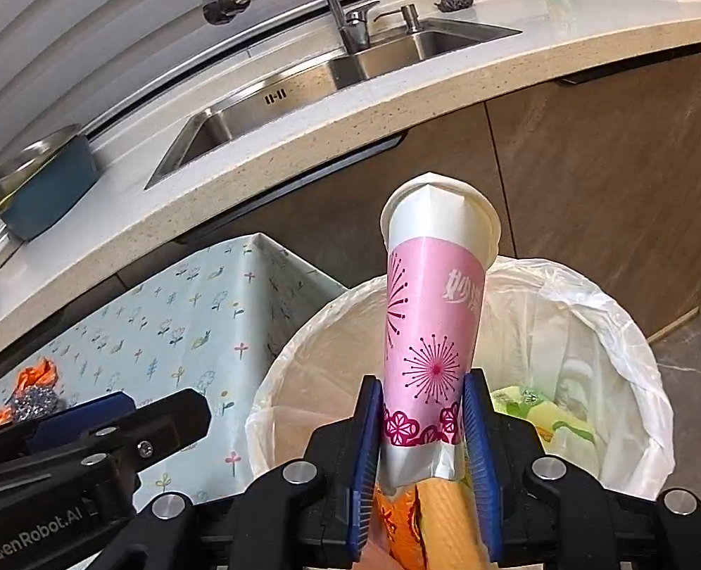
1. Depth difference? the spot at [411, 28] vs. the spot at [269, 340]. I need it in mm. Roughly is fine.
My estimate is 451 millimetres.
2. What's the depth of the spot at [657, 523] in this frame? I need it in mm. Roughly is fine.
I'd say 55 millimetres.
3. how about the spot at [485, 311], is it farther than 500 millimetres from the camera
No
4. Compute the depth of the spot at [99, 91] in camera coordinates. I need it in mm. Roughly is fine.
The spot at [99, 91] sits about 878 millimetres away.
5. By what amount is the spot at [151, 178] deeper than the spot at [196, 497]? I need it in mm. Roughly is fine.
Roughly 354 millimetres.
